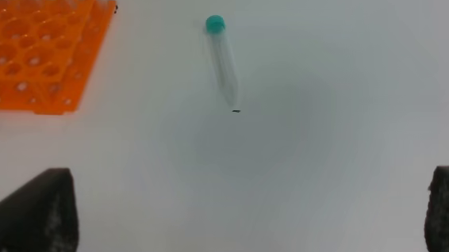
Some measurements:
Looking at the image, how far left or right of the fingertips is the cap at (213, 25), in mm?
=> 26 mm left
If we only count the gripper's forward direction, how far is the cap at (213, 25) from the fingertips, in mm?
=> 438 mm
